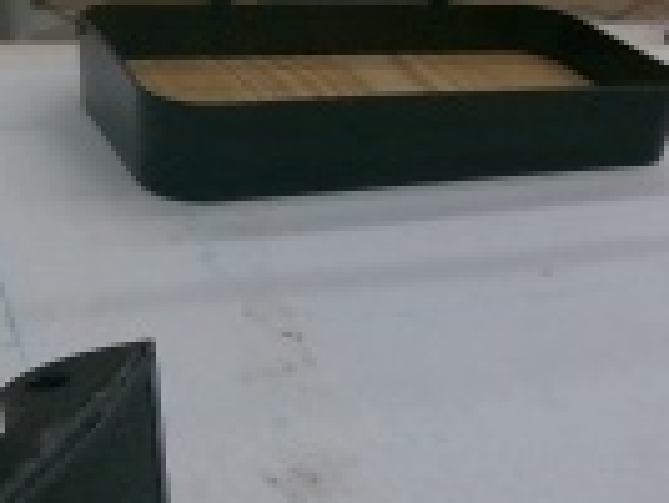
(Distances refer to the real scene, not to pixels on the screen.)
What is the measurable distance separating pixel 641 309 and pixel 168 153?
152 mm

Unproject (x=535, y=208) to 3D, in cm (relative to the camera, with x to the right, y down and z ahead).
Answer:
(7.2, -1.5, 38.8)

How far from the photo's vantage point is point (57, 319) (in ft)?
0.924

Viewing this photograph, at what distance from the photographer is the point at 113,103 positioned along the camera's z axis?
380mm

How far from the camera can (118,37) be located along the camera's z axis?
17.19 inches

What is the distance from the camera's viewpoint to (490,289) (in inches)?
12.78

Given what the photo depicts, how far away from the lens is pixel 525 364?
284 millimetres

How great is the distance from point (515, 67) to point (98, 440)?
41.9cm

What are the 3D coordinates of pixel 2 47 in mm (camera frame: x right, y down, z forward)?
(-138, -84, 488)

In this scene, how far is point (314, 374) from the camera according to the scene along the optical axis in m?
0.268

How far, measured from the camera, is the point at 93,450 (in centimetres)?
8.2

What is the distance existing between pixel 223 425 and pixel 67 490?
169 mm

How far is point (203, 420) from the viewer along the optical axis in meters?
0.246

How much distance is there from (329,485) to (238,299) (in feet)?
0.280

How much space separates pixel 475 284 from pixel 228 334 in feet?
0.268

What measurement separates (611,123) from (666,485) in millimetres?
205

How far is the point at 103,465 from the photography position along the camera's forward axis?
0.274ft

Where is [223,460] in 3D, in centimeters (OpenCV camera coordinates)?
(-2.3, 4.5, 23.3)
